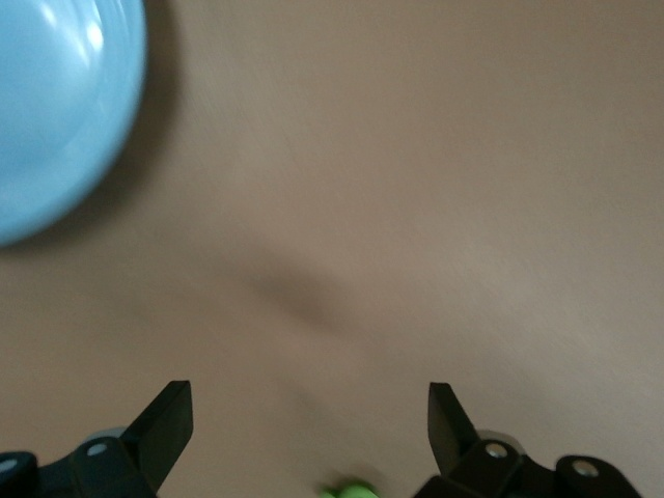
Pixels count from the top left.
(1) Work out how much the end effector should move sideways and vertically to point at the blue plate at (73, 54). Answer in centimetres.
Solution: Left 12.0 cm, up 15.8 cm
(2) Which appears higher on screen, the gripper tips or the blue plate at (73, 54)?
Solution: The blue plate at (73, 54)
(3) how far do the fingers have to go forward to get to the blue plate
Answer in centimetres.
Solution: Approximately 4.8 cm
